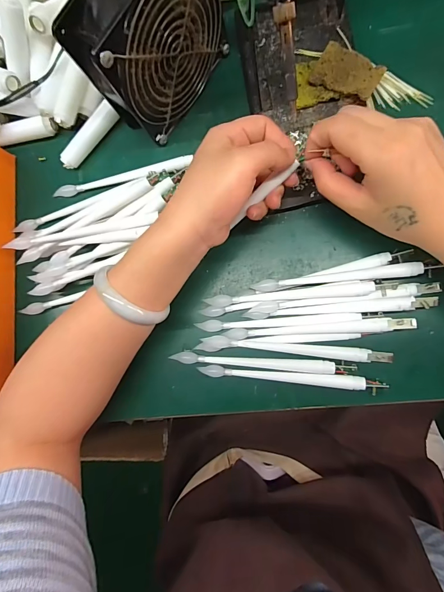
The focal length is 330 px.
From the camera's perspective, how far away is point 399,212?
21.9cm

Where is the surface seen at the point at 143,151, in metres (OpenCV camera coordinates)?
(-0.078, -0.145, 0.335)

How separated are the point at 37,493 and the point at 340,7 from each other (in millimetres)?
462

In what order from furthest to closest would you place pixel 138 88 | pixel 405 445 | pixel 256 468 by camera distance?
1. pixel 405 445
2. pixel 256 468
3. pixel 138 88

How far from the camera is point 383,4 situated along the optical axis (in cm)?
29.9

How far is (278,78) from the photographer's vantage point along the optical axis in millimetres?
304

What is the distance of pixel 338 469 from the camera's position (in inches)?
16.07

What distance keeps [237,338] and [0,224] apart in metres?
0.25

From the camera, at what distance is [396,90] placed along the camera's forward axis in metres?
0.29

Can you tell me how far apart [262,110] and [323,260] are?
150mm

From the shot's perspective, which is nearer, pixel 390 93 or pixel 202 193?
pixel 202 193

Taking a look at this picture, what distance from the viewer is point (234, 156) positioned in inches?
8.56

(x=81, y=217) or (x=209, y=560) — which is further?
(x=81, y=217)

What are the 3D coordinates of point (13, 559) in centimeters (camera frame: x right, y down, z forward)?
(-12.2, 15.4, 20.9)

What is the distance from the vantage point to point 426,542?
0.28 meters

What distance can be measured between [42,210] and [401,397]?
387 mm

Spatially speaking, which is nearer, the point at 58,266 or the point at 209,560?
the point at 209,560

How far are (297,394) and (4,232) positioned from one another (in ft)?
1.04

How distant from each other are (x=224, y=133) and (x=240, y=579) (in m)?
0.31

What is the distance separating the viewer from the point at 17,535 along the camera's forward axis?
0.22 metres

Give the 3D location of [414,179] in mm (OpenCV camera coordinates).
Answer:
(122, -73, 201)

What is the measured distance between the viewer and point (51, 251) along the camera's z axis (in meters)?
0.34

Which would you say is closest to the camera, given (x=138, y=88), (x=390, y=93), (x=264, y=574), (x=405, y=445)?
(x=264, y=574)
